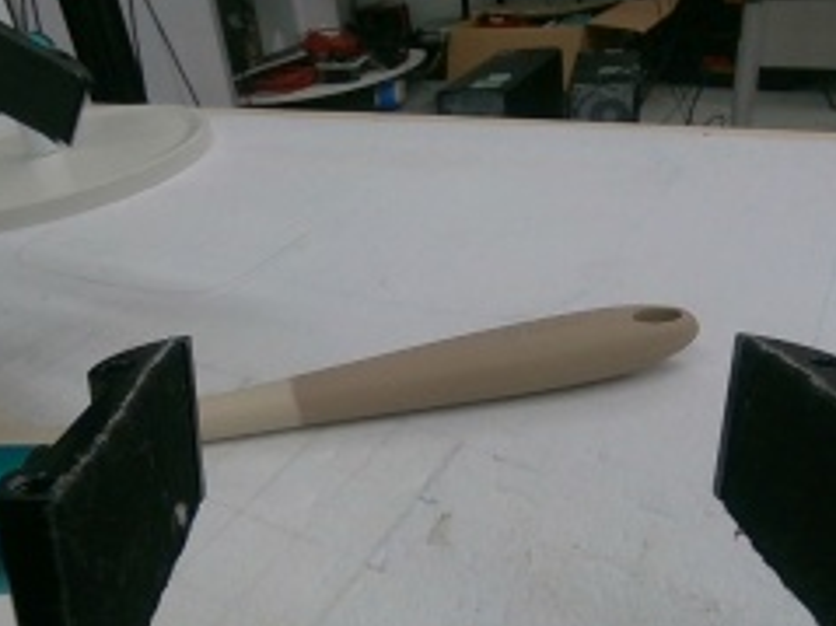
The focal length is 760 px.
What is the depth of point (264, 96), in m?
2.911
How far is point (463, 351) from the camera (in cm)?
21.5
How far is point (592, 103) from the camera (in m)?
1.701
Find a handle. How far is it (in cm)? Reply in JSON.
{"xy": [589, 347], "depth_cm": 21.2}
